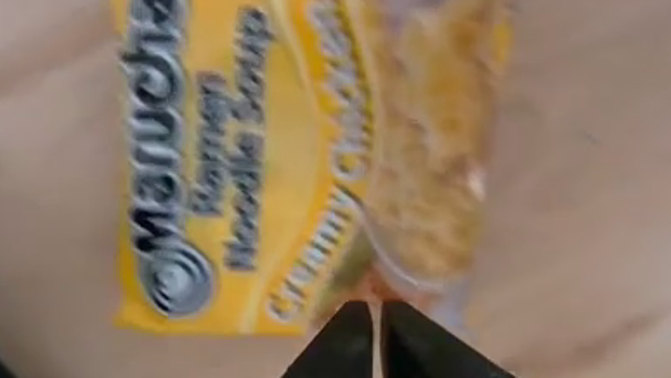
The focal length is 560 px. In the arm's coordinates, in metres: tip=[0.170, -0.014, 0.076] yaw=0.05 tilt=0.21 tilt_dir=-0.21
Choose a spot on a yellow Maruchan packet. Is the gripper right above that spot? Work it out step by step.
Yellow Maruchan packet: pixel (264, 111)
Where the gripper would land: (305, 190)
Error right in the image ~ -0.015 m
Error up in the image ~ 0.033 m
Image right, in the arm's axes = (cos(yaw), sin(yaw)) = (cos(0.05), sin(0.05)) = (0.999, 0.050)
Image up, in the arm's axes = (-sin(yaw), cos(yaw)) = (-0.050, 0.999)
Move = error right * image right + error up * image up = -0.015 * (0.999, 0.050) + 0.033 * (-0.050, 0.999) = (-0.017, 0.032) m
Target = tip + move = (0.170, -0.014) + (-0.017, 0.032) = (0.153, 0.018) m
Distance to move = sqrt((-0.017)**2 + 0.032**2) = 0.036 m
Lined up (within 0.02 m)? 0.036 >= 0.02, so no
